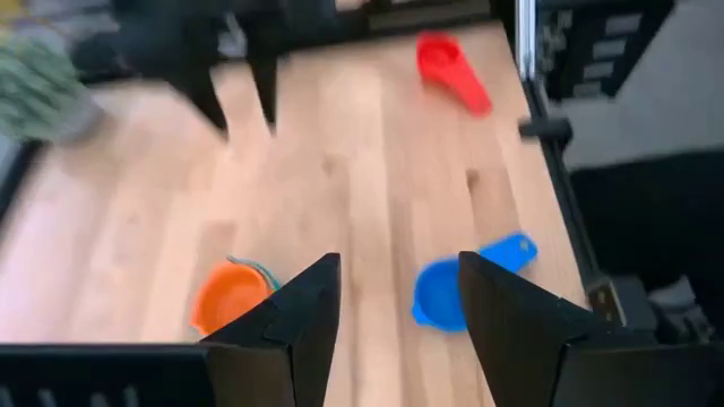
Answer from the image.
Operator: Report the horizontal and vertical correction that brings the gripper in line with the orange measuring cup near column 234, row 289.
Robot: left by 138 mm, then down by 144 mm
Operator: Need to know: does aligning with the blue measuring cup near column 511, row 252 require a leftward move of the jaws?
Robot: no
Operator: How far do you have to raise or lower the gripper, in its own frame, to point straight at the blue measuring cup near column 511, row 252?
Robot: down by 107 mm
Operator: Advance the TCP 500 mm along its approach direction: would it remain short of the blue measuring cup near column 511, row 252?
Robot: no
